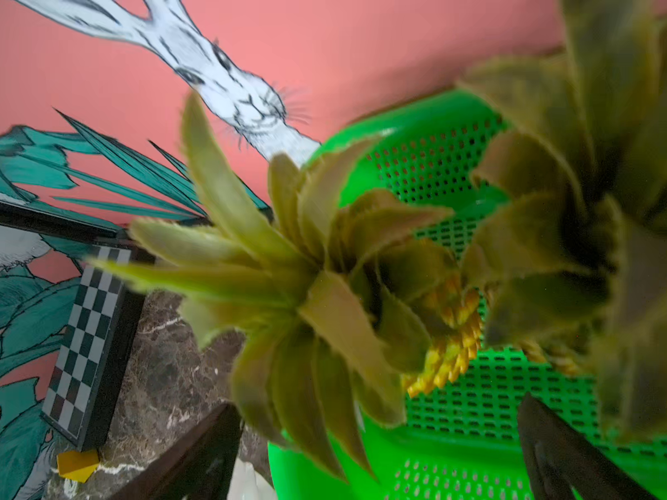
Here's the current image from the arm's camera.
1. What's the hand-relative offset to the bright green perforated plastic basket seen at (452, 457), in cm? Answer in a sentence.
It's 6.0 centimetres right, 14.3 centimetres down and 7.0 centimetres forward.
